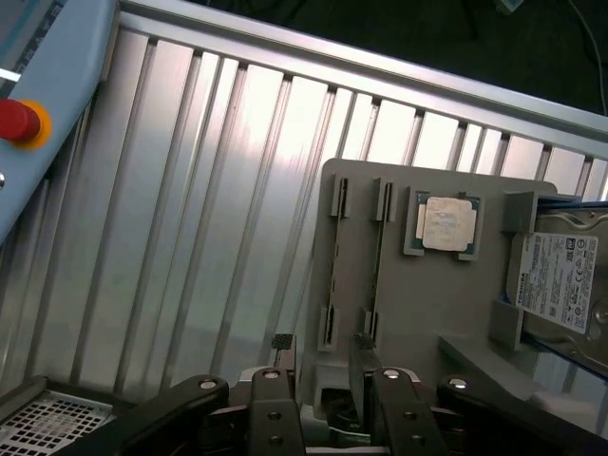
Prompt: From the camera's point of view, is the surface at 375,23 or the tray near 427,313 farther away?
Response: The surface at 375,23.

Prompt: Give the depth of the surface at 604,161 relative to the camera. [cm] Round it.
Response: 33 centimetres.

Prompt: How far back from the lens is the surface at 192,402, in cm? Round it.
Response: 9 centimetres.

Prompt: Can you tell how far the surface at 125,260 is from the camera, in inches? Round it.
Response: 13 inches.

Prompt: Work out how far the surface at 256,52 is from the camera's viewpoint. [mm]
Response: 321 millimetres.

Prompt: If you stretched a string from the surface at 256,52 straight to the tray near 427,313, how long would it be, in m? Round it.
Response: 0.27 metres.

